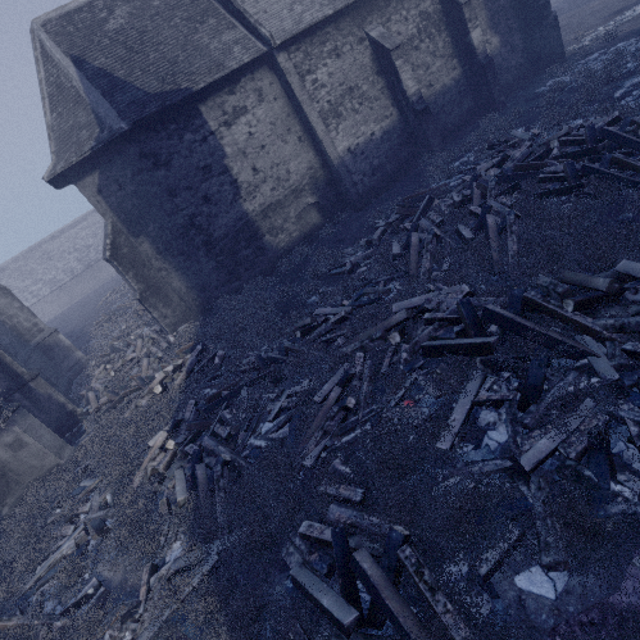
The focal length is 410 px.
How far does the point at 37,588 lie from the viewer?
8.40 metres

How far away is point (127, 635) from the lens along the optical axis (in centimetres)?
608

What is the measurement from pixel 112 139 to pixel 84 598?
13.9m

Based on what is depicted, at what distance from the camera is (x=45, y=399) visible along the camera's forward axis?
14.7 m

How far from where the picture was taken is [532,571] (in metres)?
3.87

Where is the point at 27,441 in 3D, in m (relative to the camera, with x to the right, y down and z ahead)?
(-7.90, 3.32, 11.80)

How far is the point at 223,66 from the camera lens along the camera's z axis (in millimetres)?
15213

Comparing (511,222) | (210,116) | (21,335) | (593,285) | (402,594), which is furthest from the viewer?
(21,335)

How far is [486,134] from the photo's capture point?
16403 millimetres

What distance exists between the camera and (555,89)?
1621cm

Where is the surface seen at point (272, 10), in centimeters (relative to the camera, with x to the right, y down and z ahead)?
(-172, -1163, 1577)

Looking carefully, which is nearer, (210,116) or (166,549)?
(166,549)

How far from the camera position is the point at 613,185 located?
27.0 ft

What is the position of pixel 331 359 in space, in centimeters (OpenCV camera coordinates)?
(27, 84, 863)

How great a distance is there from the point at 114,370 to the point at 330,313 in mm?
10505

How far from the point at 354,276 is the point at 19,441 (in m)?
10.2

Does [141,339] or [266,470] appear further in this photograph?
[141,339]

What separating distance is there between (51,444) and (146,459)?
179 inches

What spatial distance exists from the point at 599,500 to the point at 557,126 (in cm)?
1319

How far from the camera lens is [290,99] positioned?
16.7 meters

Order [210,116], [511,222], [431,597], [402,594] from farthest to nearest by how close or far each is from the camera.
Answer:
1. [210,116]
2. [511,222]
3. [402,594]
4. [431,597]

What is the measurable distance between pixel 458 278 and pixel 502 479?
14.8 feet

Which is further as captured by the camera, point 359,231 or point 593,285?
point 359,231
